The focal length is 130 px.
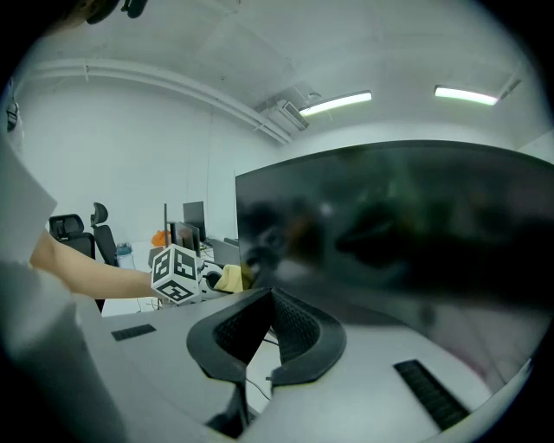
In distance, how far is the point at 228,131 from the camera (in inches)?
80.58

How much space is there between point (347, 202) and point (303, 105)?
3.457m

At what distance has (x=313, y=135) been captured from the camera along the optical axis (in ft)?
8.371

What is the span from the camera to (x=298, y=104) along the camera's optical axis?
7.593 feet

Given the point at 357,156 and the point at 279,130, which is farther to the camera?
the point at 279,130

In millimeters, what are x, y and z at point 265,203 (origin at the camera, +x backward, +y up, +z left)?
(-220, 31, 17)

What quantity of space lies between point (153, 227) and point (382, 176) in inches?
80.94

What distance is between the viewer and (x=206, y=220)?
6.259 ft

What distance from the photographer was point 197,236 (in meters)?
0.895

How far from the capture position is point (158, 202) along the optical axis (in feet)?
4.434

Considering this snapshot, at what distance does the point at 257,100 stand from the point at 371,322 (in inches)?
135.15

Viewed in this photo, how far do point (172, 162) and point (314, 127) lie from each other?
286.0 cm

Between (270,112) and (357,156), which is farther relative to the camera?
(270,112)

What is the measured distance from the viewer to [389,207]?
0.345 feet

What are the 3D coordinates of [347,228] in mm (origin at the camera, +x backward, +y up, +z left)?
(-137, -8, -82)

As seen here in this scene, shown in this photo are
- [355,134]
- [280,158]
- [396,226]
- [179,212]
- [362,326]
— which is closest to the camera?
[396,226]

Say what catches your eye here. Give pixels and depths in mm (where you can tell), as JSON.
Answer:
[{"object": "monitor", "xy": [415, 224]}, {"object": "cloth", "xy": [229, 277], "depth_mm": 301}]

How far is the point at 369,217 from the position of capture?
0.396 ft
